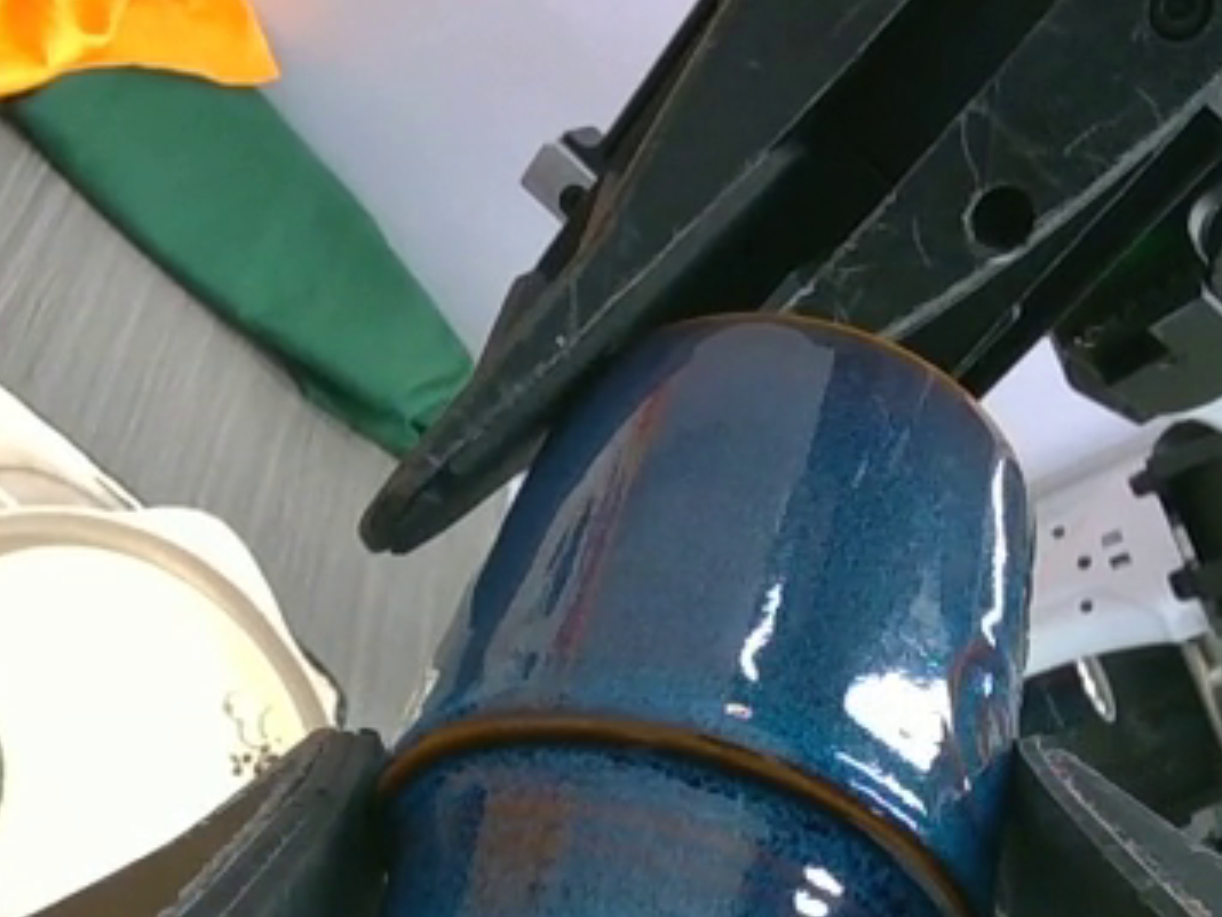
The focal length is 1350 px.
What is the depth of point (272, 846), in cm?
10.6
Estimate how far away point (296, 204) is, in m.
0.685
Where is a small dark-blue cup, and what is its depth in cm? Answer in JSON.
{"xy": [695, 781], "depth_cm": 11.4}
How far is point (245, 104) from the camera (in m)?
0.671
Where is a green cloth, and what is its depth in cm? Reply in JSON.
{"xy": [207, 180], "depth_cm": 62.8}
